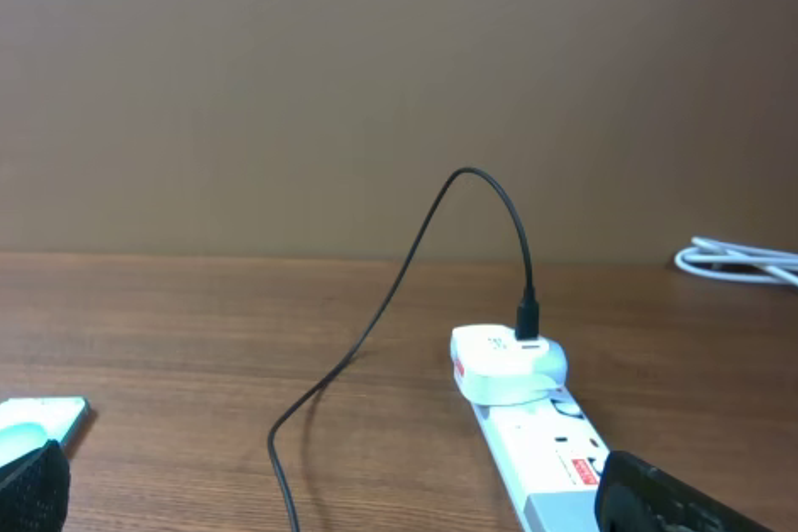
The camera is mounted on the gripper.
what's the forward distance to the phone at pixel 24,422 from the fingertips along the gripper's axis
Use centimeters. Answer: 22.8 centimeters
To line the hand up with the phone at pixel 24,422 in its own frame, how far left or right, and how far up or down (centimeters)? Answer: left 21.6 centimeters, down 17.9 centimeters
